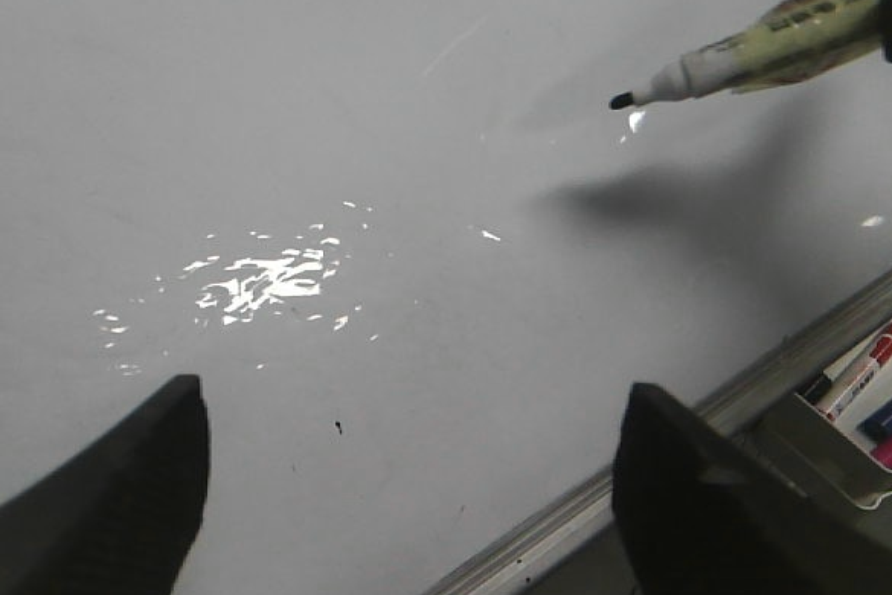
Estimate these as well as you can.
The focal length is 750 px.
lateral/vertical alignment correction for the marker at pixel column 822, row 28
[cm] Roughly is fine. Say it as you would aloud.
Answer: Twelve centimetres right, five centimetres up
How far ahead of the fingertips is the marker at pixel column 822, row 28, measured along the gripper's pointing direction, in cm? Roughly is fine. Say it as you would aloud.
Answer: Thirteen centimetres
